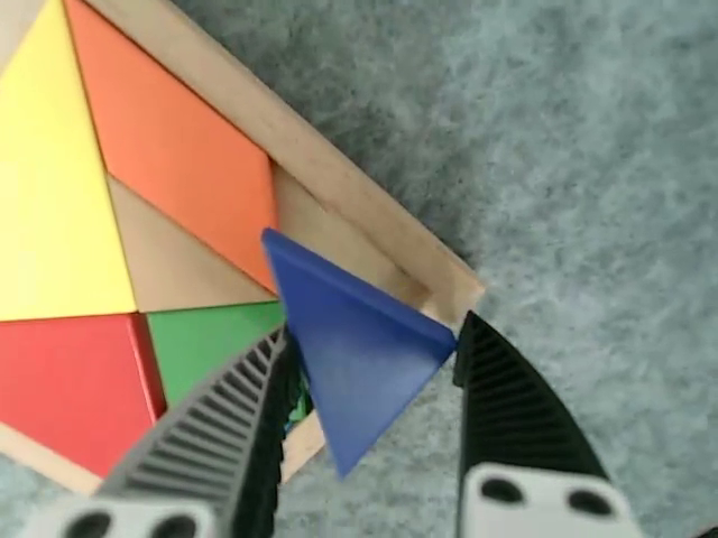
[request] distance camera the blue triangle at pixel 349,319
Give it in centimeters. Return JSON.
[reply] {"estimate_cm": 10.9}
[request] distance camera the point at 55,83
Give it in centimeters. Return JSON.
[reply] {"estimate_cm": 9.5}
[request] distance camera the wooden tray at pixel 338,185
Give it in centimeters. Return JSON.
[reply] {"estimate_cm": 10.6}
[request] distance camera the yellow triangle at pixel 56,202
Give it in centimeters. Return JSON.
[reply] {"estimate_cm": 10.7}
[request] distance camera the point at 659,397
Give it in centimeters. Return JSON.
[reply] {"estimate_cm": 13.9}
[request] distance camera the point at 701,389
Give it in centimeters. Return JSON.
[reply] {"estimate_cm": 13.7}
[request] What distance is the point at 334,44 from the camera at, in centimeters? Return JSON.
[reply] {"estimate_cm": 10.0}
